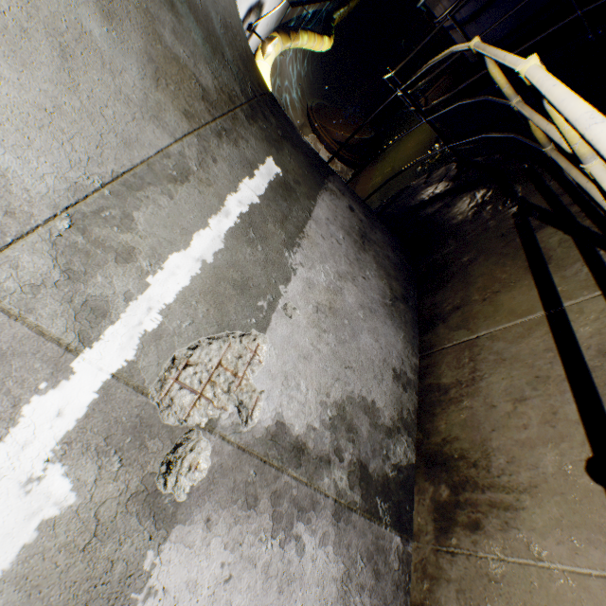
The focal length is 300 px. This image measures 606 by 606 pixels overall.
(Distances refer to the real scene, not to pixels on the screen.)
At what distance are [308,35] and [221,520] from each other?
10287 mm

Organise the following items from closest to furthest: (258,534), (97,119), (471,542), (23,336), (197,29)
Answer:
(23,336) < (258,534) < (97,119) < (471,542) < (197,29)

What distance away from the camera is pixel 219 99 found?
2104 mm

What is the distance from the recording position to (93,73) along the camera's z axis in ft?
4.46

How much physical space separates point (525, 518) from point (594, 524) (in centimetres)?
24

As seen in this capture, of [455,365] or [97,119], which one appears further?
[455,365]

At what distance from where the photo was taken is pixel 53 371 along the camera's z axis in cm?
99

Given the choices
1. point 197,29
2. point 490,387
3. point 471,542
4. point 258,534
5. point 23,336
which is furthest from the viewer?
point 197,29

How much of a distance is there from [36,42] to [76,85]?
0.53ft

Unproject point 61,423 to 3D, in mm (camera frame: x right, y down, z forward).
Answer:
(-765, 382, 958)

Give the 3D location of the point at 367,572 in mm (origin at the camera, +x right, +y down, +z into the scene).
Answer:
(303, 1258, 1415)

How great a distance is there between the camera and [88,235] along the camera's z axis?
1200mm

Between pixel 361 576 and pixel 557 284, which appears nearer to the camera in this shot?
pixel 361 576

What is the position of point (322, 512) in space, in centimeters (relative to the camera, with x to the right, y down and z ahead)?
(9, 97, 140)

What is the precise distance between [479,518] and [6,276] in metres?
2.19

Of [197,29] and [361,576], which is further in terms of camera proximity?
[197,29]

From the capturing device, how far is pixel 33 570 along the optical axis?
0.81 meters

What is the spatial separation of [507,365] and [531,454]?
525 mm

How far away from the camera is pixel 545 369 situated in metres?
1.64

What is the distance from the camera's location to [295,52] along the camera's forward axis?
9664 mm

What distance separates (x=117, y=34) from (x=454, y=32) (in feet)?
25.0

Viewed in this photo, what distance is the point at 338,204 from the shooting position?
111 inches

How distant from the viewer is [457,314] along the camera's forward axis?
2.40 meters
